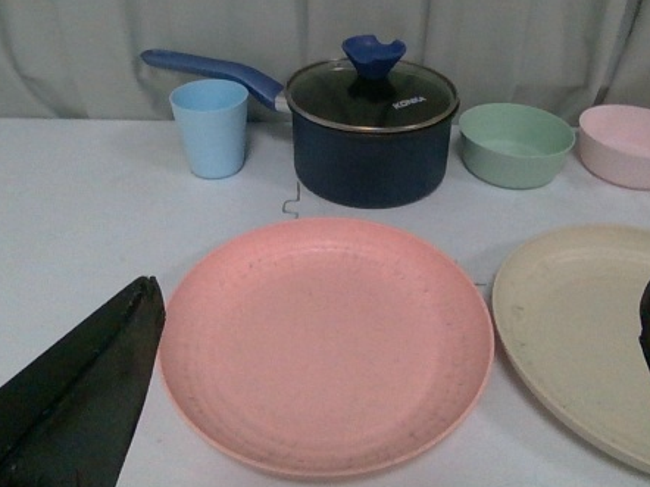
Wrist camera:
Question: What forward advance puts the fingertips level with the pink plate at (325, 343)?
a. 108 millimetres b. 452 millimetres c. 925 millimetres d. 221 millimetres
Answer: d

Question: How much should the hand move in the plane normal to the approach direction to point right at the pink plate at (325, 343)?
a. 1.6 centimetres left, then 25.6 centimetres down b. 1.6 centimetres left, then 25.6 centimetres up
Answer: a

